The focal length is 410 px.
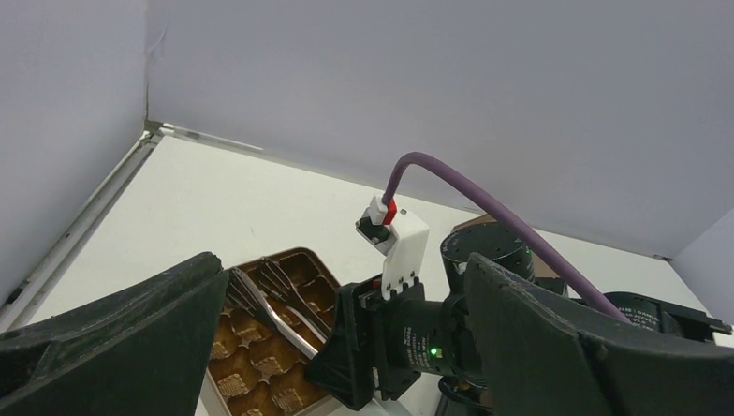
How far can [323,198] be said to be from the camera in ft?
2.342

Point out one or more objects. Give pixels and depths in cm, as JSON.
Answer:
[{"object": "tin", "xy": [242, 397], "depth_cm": 38.2}]

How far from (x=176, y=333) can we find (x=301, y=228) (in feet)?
1.746

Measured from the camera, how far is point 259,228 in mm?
609

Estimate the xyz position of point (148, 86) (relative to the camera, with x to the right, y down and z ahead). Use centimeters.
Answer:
(-38.2, -21.1, 69.3)

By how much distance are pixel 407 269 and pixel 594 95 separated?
58.4 centimetres

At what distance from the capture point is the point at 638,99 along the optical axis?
73.0 centimetres

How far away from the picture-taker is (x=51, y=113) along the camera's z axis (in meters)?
0.448

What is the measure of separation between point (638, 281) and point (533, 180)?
30.0 centimetres

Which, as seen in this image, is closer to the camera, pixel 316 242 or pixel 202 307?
pixel 202 307

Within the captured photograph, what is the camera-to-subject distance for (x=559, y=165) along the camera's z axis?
810 millimetres

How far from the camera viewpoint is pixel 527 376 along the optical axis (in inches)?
3.68

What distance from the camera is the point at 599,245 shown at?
3.056ft

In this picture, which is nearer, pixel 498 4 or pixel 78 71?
pixel 78 71

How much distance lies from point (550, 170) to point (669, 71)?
9.62 inches

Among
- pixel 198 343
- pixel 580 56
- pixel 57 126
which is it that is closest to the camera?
pixel 198 343

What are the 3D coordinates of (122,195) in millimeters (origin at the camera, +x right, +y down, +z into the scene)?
(-354, -18, 571)

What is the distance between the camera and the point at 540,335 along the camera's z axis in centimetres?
8.7
